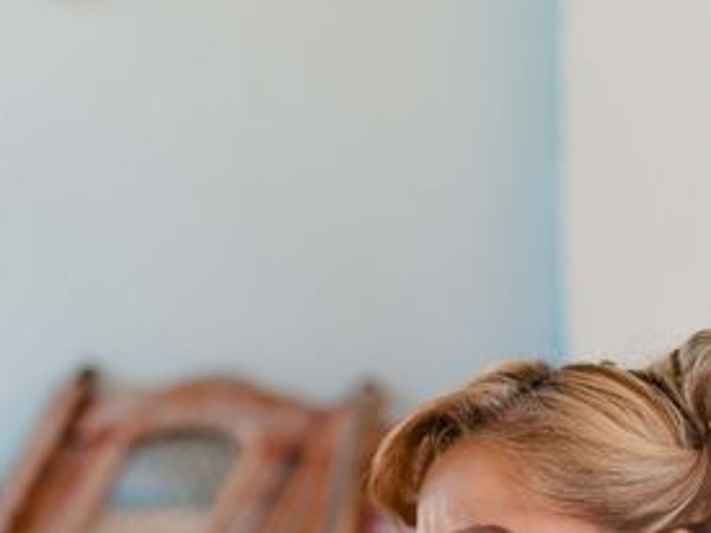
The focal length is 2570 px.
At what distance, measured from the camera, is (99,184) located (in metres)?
4.68

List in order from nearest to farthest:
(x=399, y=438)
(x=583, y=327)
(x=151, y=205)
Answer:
1. (x=399, y=438)
2. (x=583, y=327)
3. (x=151, y=205)

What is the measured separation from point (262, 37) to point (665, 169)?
1.00 metres

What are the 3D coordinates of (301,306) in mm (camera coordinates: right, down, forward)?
(-94, 69, 4433)

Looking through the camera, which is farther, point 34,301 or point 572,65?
point 34,301

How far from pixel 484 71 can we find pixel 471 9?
104 mm

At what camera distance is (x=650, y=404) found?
1611 mm

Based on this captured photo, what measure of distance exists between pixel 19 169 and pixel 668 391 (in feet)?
10.7

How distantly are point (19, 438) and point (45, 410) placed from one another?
10cm

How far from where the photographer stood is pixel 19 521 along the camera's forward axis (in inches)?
176

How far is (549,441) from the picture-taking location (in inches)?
63.3

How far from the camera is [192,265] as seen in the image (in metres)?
4.57

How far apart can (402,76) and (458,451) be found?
2676 millimetres

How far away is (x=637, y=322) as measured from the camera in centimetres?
376

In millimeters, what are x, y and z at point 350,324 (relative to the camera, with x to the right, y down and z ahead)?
(-9, 99, 4373)

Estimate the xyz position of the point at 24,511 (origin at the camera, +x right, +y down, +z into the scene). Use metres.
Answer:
(-0.58, 0.43, 4.48)

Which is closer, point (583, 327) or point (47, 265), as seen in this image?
point (583, 327)

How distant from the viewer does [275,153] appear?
4.46m

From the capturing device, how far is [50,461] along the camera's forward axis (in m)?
4.53

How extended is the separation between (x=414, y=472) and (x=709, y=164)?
1963 millimetres

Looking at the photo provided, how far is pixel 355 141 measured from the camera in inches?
172

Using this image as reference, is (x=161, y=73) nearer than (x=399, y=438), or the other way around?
(x=399, y=438)

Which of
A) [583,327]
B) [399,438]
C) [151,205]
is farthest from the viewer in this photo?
[151,205]
